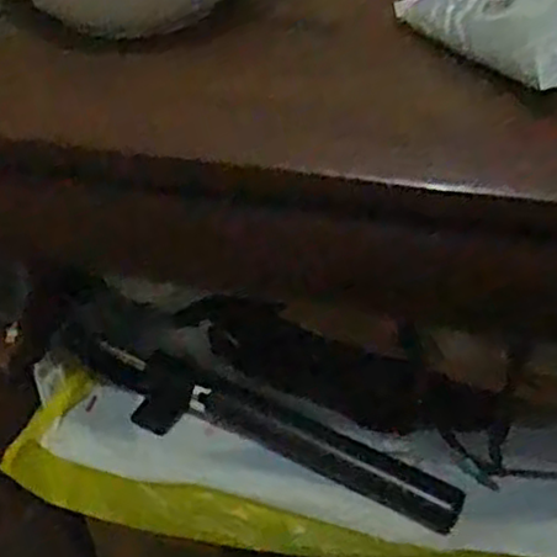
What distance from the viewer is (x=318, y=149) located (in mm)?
600

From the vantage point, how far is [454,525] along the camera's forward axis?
64.8 cm

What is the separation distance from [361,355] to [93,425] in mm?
223

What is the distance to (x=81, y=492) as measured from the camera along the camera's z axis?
66.9cm

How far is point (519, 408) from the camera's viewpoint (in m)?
0.638

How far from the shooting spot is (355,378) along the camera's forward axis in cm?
68.1

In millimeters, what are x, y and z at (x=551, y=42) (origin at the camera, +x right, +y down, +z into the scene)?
(129, -109, 450)

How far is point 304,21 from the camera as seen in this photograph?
0.571 metres

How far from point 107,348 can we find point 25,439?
0.100m

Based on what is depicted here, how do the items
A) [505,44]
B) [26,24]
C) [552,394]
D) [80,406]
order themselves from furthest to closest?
[80,406]
[552,394]
[26,24]
[505,44]

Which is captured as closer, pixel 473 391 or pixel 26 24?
pixel 26 24

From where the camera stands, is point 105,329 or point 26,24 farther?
point 105,329

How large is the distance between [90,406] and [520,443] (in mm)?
334

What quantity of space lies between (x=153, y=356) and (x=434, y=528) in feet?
0.854

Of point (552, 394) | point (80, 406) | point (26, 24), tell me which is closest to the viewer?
point (26, 24)

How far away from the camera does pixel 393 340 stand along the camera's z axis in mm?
667

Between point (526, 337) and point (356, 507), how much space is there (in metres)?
0.176

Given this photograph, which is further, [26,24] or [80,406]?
[80,406]

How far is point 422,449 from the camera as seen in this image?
2.183ft

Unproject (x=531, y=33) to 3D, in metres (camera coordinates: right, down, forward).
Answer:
(0.120, -0.114, 0.453)

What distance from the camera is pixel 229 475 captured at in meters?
0.676

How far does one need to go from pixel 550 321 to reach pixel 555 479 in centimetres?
11.8

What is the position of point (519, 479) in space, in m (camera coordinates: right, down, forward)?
(0.177, 0.150, 0.643)
